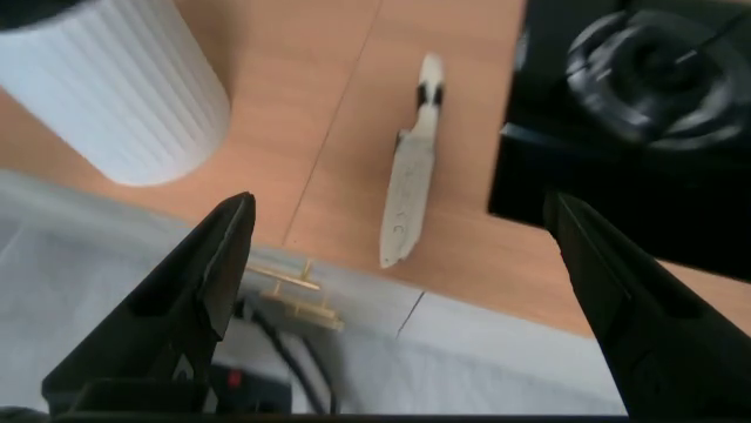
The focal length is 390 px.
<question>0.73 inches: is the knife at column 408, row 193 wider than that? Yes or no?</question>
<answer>yes</answer>
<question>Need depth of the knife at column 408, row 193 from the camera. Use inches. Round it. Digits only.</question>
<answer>15</answer>
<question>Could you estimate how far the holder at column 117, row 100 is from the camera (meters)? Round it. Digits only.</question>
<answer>0.31</answer>
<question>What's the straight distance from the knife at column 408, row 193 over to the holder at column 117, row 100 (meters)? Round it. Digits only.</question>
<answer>0.26</answer>
